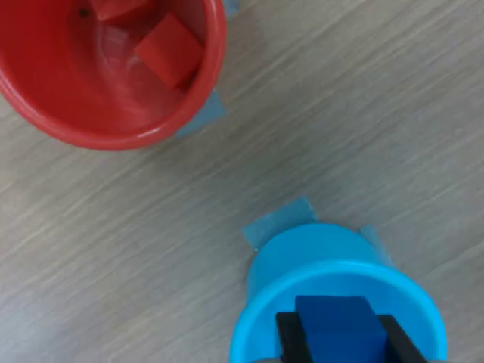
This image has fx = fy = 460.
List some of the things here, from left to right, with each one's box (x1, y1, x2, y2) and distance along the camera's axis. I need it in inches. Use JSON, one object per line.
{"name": "red cup", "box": [0, 0, 225, 150], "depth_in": 9.1}
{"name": "red cube", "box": [135, 14, 204, 88], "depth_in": 8.6}
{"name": "blue tape", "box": [175, 89, 226, 137], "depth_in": 10.1}
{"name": "blue cup", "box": [230, 223, 447, 363], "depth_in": 8.1}
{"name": "blue tape", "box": [243, 197, 318, 251], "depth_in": 10.7}

